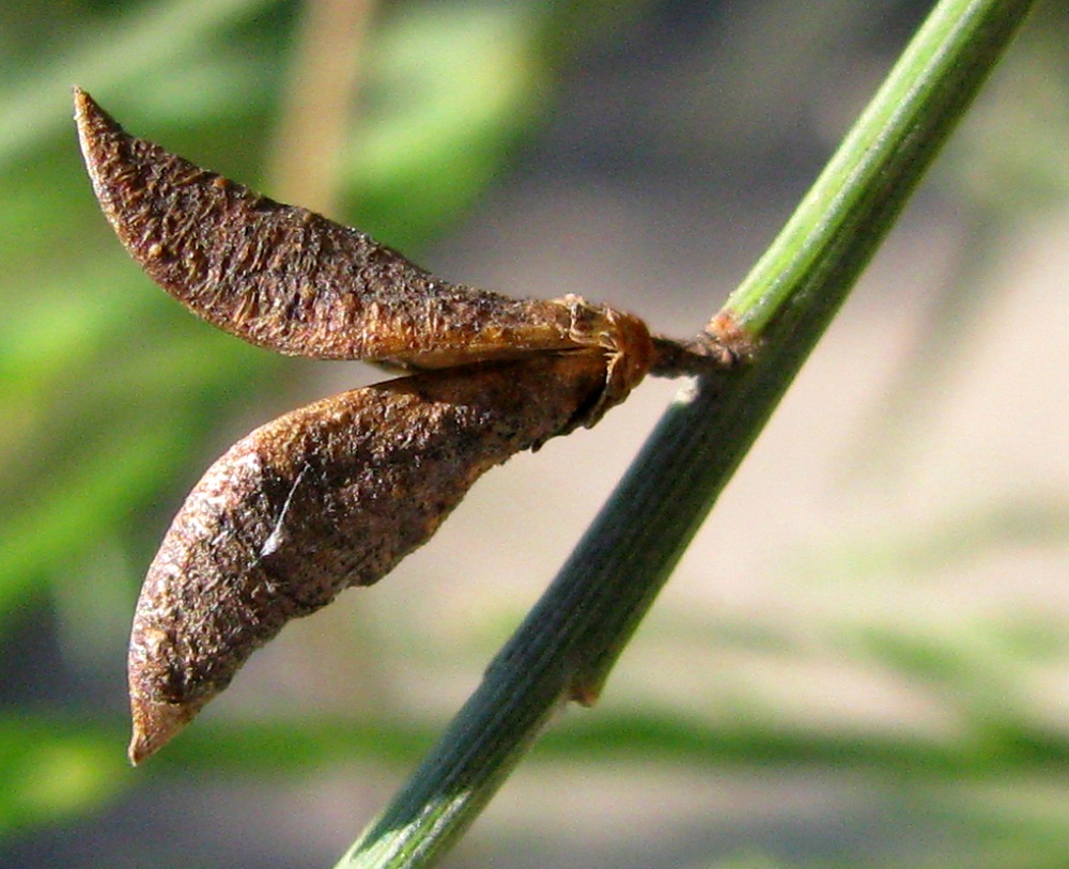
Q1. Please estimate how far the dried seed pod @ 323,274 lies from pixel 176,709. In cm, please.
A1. 1.2cm.

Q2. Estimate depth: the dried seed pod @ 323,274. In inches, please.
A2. 1.8in.

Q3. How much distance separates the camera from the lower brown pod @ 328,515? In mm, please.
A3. 47mm.

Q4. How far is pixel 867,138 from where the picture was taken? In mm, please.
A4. 50mm.

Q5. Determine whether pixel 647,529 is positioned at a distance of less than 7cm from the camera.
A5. Yes.

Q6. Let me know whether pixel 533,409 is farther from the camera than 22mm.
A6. Yes.

